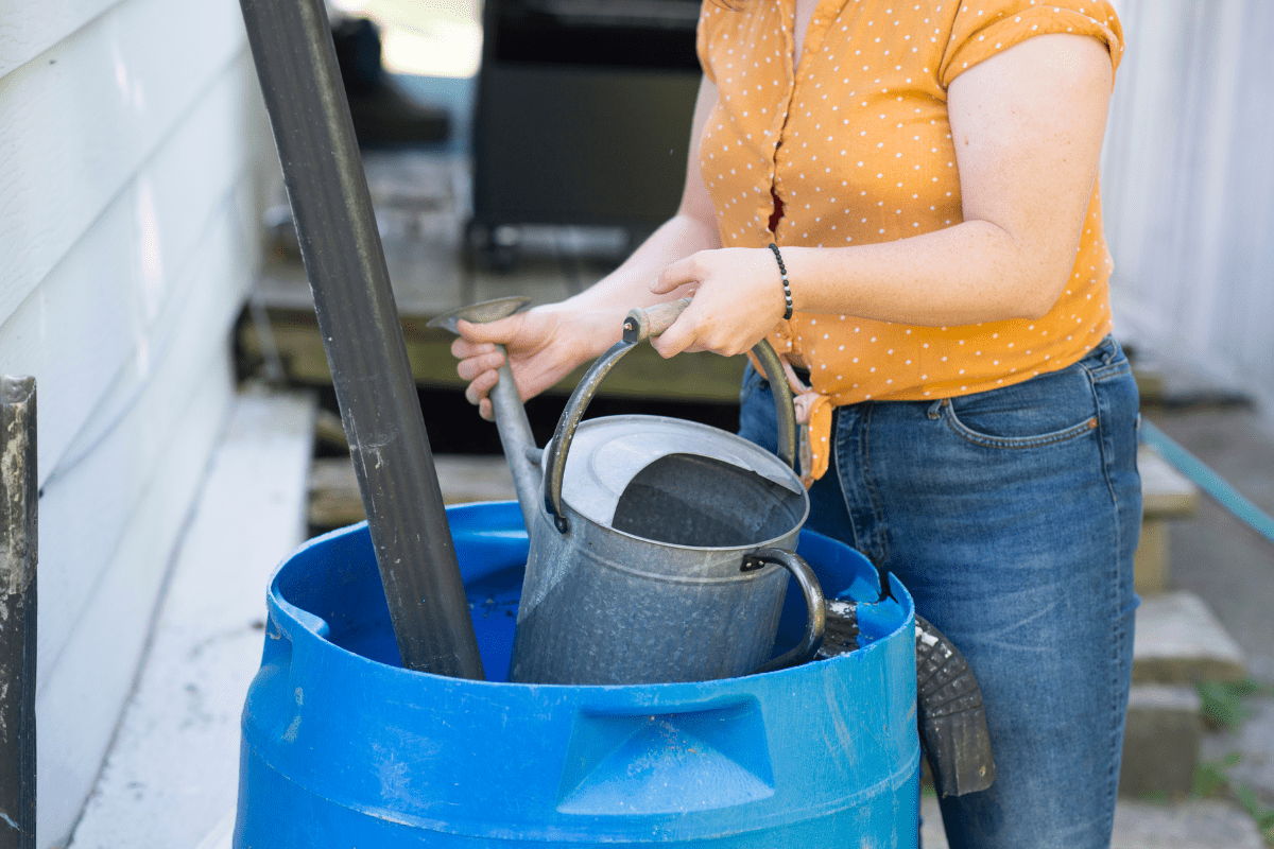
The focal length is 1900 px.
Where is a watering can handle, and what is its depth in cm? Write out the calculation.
Position in the image: (609, 359)
Opposite edges: (553, 433), (777, 359)
Size in pixels = √((777 − 553)² + (433 − 359)²) = 236 px
True size ≈ 17.5 cm
Depth = focal length × true size ÷ size in pixels = 1900 × 17.5 ÷ 236 = 140.9 cm
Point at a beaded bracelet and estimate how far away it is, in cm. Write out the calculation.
Position in the image: (785, 281)
Opposite edges: (772, 242), (790, 317)
Size in pixels = √((790 − 772)² + (317 − 242)²) = 77 px
True size ≈ 5.9 cm
Depth = focal length × true size ÷ size in pixels = 1900 × 5.9 ÷ 77 = 145.6 cm
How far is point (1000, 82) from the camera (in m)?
1.489
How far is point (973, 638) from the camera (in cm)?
168.8
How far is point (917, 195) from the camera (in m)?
1.581
